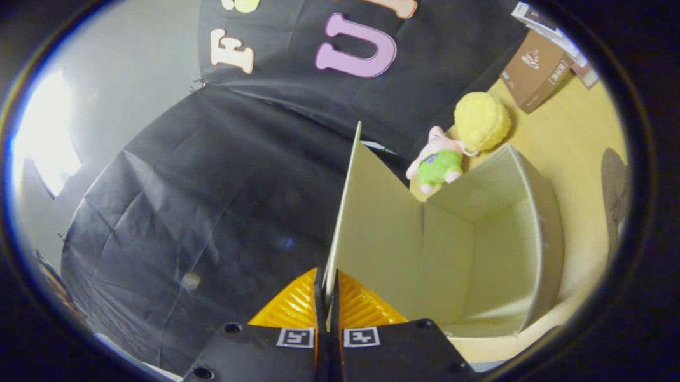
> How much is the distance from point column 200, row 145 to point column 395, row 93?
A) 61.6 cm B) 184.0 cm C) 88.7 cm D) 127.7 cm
C
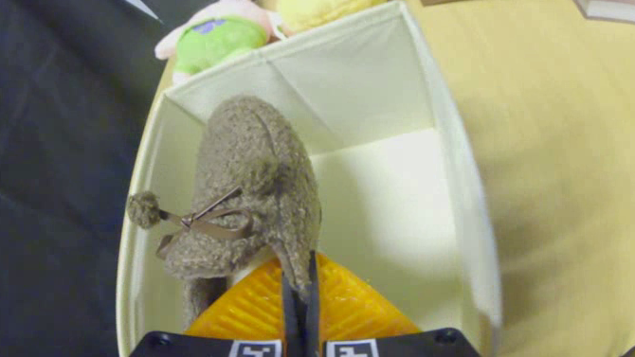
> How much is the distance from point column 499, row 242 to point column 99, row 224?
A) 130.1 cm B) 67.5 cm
B
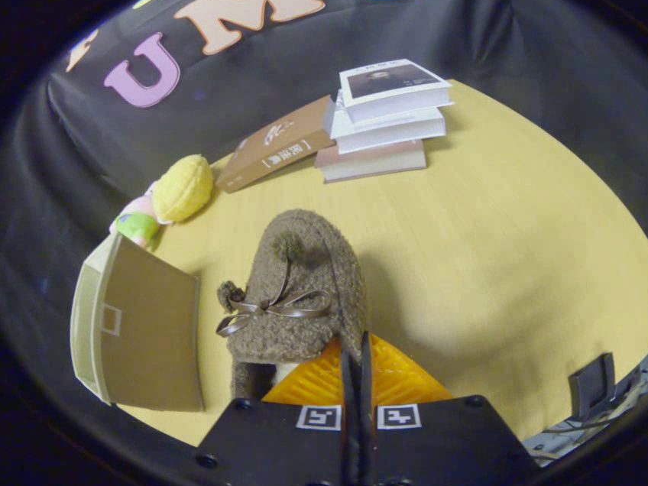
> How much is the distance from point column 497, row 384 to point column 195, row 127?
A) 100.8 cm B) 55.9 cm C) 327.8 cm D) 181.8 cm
A
